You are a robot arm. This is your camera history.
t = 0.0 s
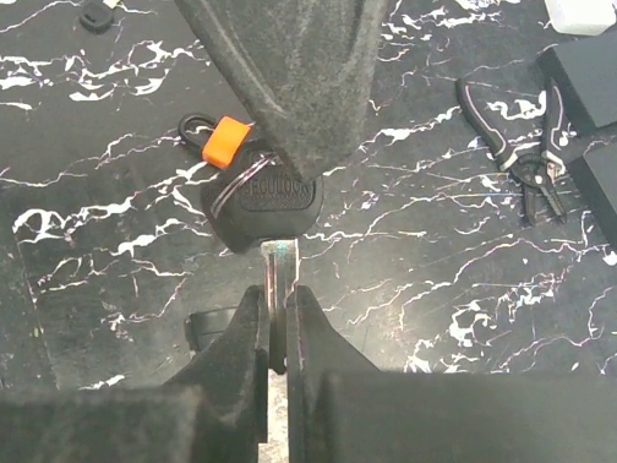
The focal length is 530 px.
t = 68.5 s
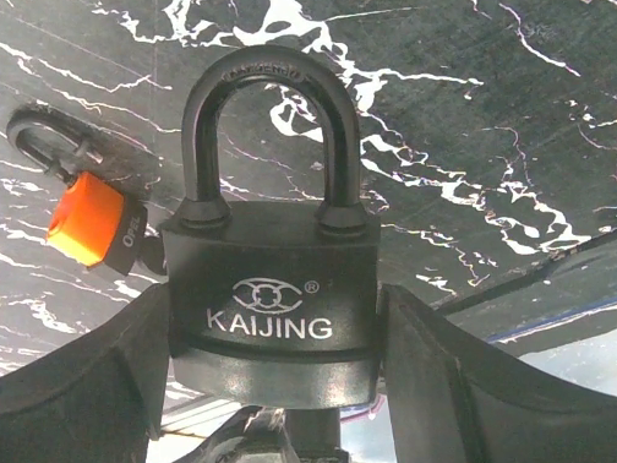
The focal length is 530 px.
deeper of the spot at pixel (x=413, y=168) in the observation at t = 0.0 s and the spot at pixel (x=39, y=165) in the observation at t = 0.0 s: the spot at pixel (x=413, y=168) in the observation at t = 0.0 s
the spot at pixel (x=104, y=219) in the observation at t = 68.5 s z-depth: 26.4 centimeters
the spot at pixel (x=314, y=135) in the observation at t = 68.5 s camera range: 25.0 centimeters
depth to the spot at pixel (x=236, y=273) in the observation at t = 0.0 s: 43.1 centimeters
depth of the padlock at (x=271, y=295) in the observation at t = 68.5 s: 12.8 centimeters
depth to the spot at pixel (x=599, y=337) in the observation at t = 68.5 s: 46.4 centimeters
